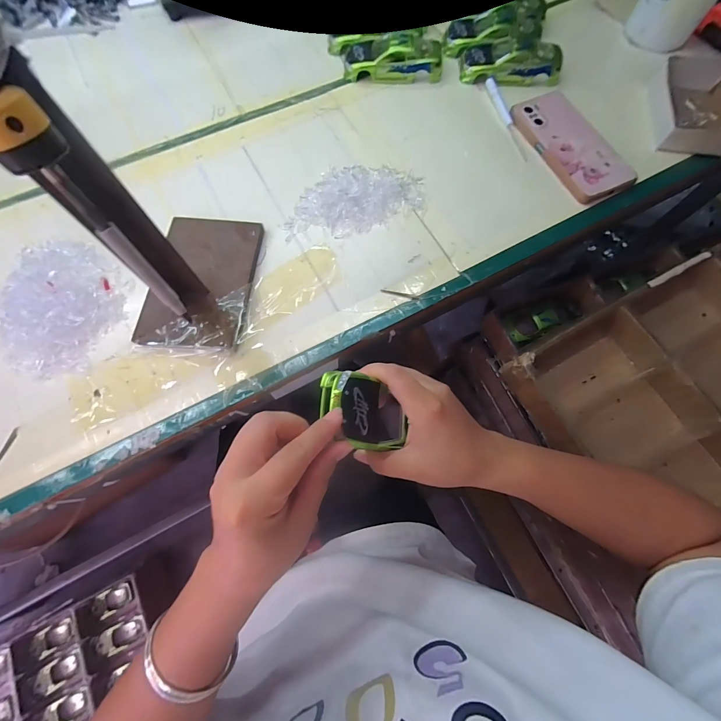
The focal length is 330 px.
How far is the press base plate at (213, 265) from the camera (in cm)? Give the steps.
Endpoints: (208, 219), (179, 348)
Physical span ~ 13.8 cm
Span in pixels = sqrt((208 - 179)**2 + (348 - 219)**2) = 132 px
Distance from the camera = focal length * physical span / span in pixels = 330 * 13.8 / 132 = 34.5 cm
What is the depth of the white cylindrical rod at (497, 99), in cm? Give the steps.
Endpoints: (487, 78), (510, 126)
Physical span ~ 6.9 cm
Span in pixels = sqrt((510 - 487)**2 + (126 - 78)**2) = 53 px
Distance from the camera = focal length * physical span / span in pixels = 330 * 6.9 / 53 = 43.0 cm
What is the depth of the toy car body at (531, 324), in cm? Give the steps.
Endpoints: (509, 336), (557, 313)
Physical span ~ 7.4 cm
Span in pixels = sqrt((557 - 509)**2 + (336 - 313)**2) = 53 px
Distance from the camera = focal length * physical span / span in pixels = 330 * 7.4 / 53 = 46.1 cm
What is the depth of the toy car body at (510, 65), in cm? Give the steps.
Endpoints: (458, 60), (562, 64)
Physical span ~ 13.7 cm
Span in pixels = sqrt((562 - 458)**2 + (64 - 60)**2) = 104 px
Distance from the camera = focal length * physical span / span in pixels = 330 * 13.7 / 104 = 43.5 cm
